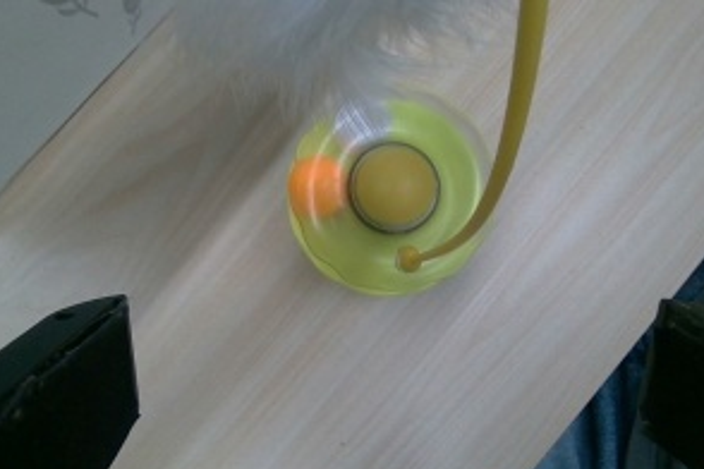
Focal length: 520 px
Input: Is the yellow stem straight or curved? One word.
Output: Curved
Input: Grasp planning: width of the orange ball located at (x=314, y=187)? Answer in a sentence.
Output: Measured across, the orange ball located at (x=314, y=187) comes to 2.4 cm.
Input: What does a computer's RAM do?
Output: Temporarily holds data in use
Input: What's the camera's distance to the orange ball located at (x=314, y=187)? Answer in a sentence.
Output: The estimated depth of the orange ball located at (x=314, y=187) from the camera is 21.0 cm.
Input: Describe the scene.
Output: A round, lime-green toy-like object with a yellowish centre and an orange ball sits on a pale wood-grain surface. A curved yellow stem with a small rounded tip reaches over it, and something pale and fluffy is at the top. Dark gripper fingers show at the lower left and right edges.
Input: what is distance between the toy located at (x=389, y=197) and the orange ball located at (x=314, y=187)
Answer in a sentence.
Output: A straight line from the toy located at (x=389, y=197) to the orange ball located at (x=314, y=187) would be 3.0 cm long.
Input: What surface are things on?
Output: A pale wood-grain surface
